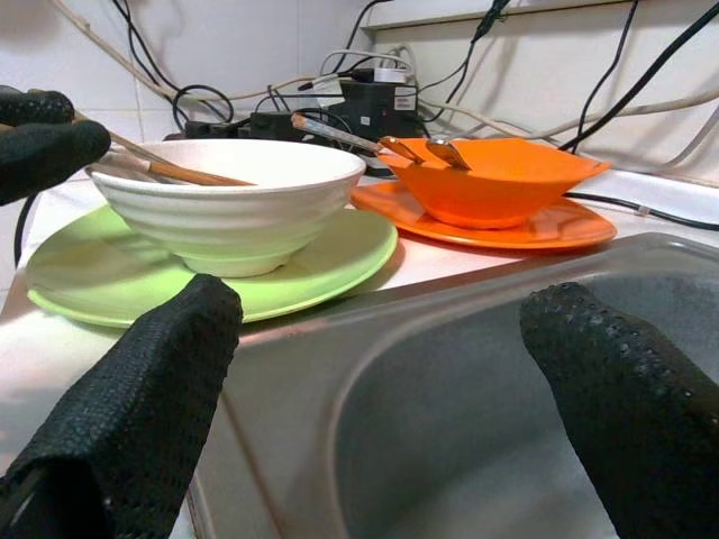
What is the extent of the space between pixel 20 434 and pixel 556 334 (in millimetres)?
172

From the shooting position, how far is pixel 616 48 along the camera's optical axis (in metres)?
0.481

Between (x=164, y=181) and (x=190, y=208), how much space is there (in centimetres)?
6.5

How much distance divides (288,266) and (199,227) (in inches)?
2.66

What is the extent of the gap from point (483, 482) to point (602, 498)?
0.913 ft

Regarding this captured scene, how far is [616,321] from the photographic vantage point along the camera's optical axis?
0.252ft

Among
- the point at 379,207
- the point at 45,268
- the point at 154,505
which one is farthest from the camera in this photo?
the point at 379,207

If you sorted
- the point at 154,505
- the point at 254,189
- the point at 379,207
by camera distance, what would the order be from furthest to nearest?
1. the point at 379,207
2. the point at 254,189
3. the point at 154,505

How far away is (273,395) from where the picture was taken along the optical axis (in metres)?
0.178

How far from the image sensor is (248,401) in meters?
0.174

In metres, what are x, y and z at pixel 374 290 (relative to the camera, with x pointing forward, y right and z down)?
(0.272, 0.009, 0.015)

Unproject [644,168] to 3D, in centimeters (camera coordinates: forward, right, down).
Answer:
(48.0, 30.3, -10.3)

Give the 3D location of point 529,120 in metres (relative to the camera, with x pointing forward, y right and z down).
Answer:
(0.594, 0.223, -0.191)

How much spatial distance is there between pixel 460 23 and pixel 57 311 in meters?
0.681

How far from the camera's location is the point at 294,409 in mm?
173

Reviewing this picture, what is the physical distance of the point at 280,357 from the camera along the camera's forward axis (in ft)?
0.661

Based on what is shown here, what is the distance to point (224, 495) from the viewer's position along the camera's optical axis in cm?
13.1

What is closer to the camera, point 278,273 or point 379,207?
point 278,273

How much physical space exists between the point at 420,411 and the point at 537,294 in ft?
0.604

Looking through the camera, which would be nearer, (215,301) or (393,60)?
(215,301)

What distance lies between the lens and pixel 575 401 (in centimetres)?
8.3

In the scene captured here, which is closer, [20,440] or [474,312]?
[20,440]

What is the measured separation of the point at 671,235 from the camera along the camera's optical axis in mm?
396
